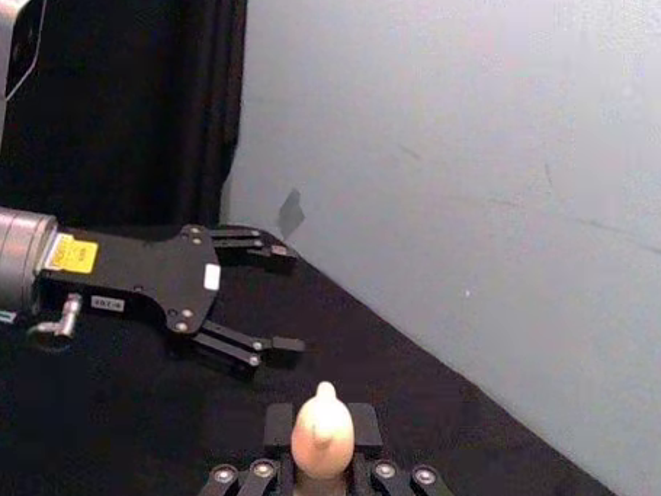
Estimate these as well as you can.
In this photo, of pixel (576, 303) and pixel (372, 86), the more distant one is pixel (372, 86).
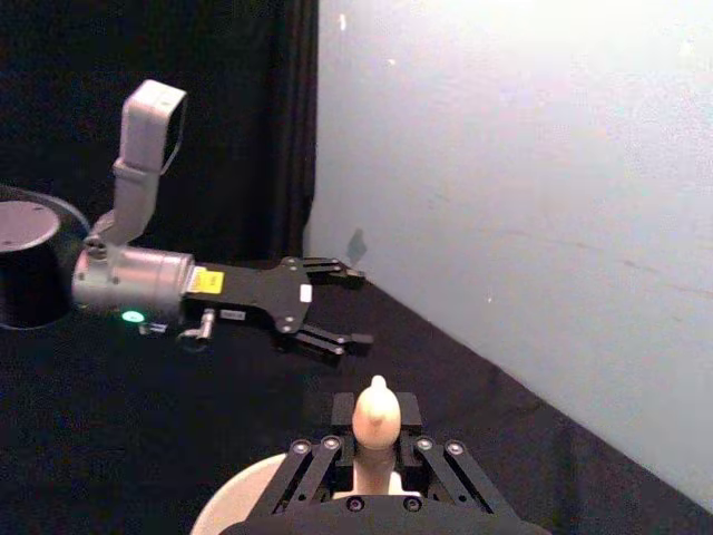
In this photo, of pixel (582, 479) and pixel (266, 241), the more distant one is pixel (266, 241).
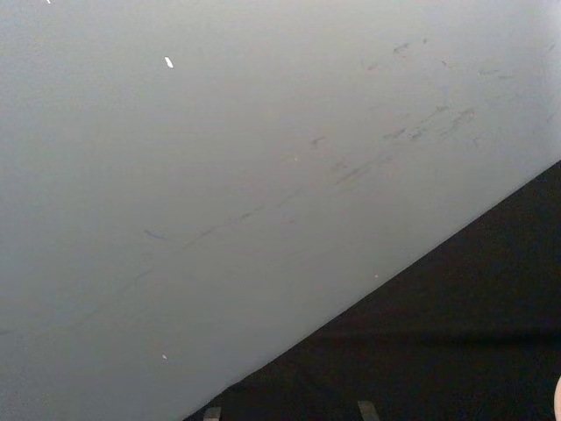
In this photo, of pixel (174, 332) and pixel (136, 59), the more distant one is pixel (174, 332).
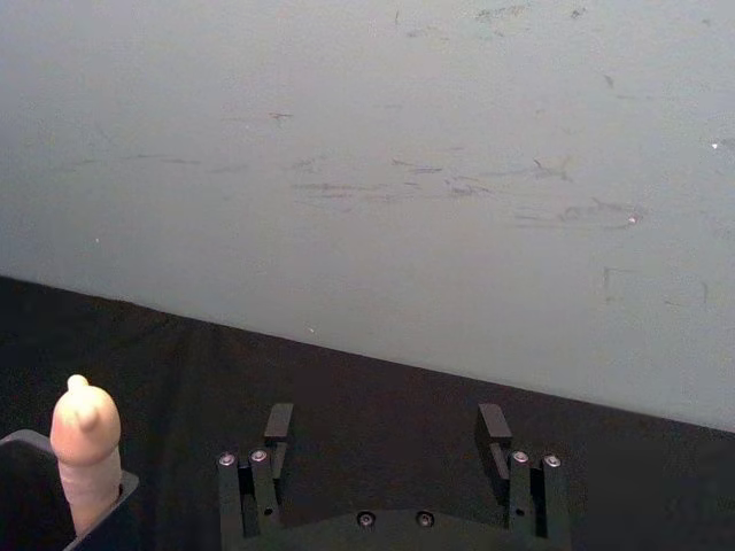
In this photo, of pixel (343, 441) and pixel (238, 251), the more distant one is pixel (238, 251).
